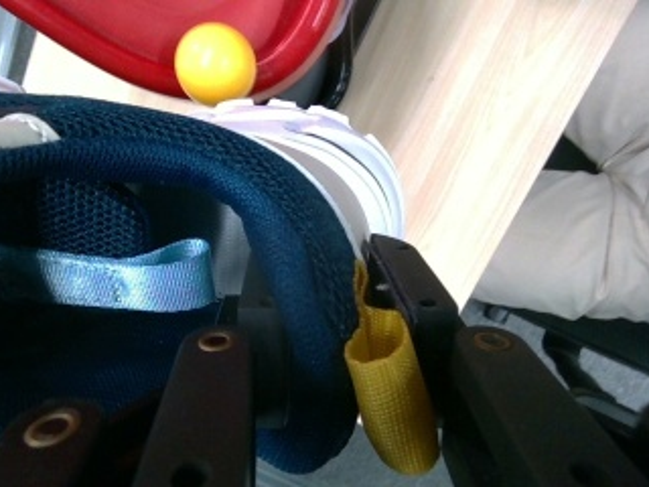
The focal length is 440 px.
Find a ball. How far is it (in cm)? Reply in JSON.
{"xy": [213, 55], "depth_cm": 16.4}
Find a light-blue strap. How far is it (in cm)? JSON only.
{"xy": [155, 281], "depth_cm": 9.8}
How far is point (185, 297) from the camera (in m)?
0.10
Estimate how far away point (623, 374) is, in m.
1.14
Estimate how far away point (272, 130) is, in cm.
14.7
